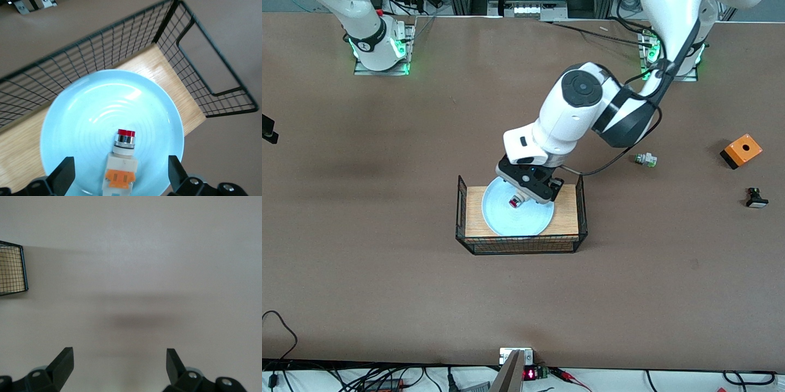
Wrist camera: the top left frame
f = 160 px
1. Can you tell how far the spot at pixel (97,175) is from the camera?
Around 9.4 inches.
2. As seen in the photo, which lies farther from the camera: the spot at pixel (223,15) or the spot at pixel (36,65)?
The spot at pixel (223,15) is further away.
3. I want the one farther from the camera, the spot at pixel (30,183) or the red button near (121,164).
The red button near (121,164), it's more distant.
4. Measure how far the red button near (121,164) and the spot at pixel (64,144) are from each other.
Roughly 3.5 inches in a straight line.
5. Report the depth value at the spot at pixel (64,144).
Roughly 9.0 inches.
